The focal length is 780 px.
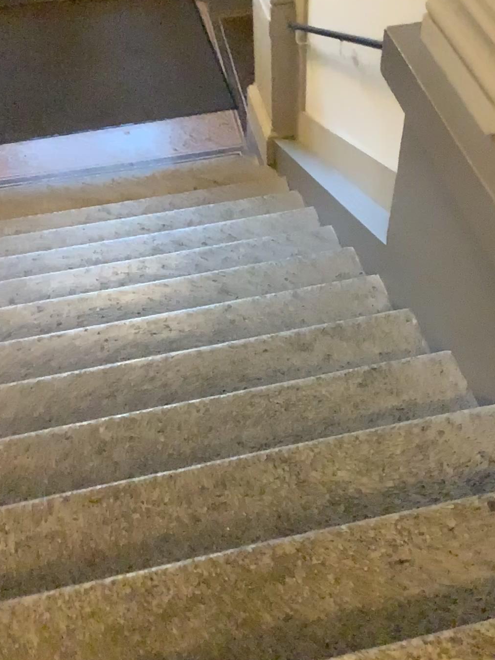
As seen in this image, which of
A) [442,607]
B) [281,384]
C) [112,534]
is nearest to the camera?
[442,607]

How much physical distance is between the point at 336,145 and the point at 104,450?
2.19 meters

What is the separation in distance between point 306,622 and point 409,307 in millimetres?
1483

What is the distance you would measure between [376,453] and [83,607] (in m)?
0.88

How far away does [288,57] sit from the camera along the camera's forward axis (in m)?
4.49

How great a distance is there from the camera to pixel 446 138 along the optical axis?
6.92ft

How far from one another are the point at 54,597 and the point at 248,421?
84 centimetres

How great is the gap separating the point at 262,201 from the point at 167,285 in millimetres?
1302

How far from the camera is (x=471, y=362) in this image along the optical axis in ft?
7.83

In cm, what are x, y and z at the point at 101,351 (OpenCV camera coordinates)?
(-55, 8, 294)

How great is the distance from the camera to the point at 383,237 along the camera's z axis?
123 inches

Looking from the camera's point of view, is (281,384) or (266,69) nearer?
(281,384)

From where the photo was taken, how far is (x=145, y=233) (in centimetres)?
423

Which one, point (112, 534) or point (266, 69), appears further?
point (266, 69)

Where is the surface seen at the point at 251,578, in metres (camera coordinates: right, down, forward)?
(0.01, 0.56, 1.76)

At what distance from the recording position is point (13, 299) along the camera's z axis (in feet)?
11.6

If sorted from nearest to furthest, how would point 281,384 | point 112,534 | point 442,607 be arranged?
point 442,607 → point 112,534 → point 281,384

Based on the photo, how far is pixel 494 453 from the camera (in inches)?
83.1

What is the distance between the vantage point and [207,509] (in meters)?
2.05

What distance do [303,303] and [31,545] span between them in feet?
4.93

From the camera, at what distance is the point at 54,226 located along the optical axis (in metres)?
4.55

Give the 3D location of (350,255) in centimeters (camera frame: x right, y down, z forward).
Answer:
(48, -34, 355)
